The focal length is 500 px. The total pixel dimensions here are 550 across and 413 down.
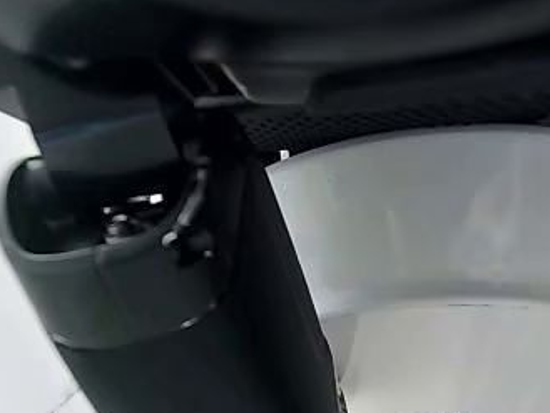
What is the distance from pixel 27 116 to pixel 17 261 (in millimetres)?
15

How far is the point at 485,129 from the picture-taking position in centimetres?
11.1

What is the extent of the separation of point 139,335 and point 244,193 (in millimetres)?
21

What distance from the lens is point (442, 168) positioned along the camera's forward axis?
0.112 metres

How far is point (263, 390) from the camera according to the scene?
6.4 cm

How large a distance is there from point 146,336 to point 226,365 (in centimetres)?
1.0

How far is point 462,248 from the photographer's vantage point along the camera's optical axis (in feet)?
0.342

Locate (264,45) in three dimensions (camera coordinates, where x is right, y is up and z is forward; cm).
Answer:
(-0.1, 1.5, 5.3)

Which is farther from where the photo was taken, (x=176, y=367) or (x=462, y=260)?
(x=462, y=260)

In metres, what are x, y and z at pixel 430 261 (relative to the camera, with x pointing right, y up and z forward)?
(0.033, -0.012, 0.105)

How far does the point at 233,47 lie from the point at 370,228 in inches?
2.70

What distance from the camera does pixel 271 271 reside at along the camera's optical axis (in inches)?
2.58

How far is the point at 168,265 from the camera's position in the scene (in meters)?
0.056

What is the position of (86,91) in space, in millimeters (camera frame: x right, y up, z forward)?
(-19, 11, 57)

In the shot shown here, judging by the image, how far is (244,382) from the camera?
0.063 m

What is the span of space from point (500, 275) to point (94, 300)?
0.265 feet

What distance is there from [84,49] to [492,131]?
0.086m

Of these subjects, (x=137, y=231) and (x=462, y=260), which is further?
(x=462, y=260)

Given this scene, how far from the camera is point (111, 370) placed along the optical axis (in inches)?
2.41

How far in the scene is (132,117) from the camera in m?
0.056

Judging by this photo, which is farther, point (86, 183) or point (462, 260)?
point (462, 260)
